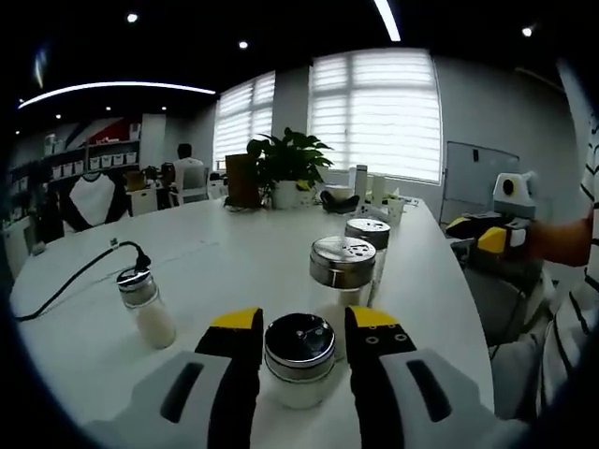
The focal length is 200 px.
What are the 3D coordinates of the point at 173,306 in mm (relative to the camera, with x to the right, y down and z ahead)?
(-188, 120, 214)

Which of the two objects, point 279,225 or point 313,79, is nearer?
point 279,225

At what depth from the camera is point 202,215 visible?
0.716 m

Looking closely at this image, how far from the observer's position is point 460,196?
1.440m

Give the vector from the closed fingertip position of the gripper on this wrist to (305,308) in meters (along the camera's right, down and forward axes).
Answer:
(0.002, 0.066, 0.124)

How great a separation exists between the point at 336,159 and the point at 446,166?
1344 mm

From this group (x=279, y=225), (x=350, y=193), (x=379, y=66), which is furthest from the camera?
(x=379, y=66)

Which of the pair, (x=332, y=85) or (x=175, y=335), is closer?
(x=175, y=335)

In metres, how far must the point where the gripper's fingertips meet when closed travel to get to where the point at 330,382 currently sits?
0.103

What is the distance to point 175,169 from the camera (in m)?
2.053

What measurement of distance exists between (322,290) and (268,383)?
0.108 m

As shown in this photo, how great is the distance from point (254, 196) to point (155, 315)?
745mm

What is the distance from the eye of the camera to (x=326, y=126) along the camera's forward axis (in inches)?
92.07

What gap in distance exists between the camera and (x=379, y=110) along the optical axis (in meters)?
1.935

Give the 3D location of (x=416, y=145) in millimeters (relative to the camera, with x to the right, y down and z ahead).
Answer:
(1229, -848, 1815)

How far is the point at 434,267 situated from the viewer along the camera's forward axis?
1.152 ft

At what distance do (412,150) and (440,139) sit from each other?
1.214 ft

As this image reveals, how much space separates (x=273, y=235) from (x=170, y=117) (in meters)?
5.380

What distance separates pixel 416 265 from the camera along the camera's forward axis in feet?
1.201

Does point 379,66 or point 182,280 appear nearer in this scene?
point 182,280

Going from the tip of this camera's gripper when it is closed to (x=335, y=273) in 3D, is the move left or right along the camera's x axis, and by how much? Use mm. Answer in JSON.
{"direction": "right", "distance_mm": 23}

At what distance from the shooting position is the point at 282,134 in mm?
2661

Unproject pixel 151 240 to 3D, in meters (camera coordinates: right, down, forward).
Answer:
(-0.434, 0.053, 0.424)

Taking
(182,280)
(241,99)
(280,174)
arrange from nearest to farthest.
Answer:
(182,280) < (280,174) < (241,99)

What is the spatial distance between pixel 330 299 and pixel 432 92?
2.516 metres

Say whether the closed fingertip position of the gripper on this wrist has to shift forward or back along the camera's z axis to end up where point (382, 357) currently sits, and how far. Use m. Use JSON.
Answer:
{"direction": "back", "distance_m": 0.065}

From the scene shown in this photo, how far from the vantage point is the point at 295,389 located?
0.418 feet
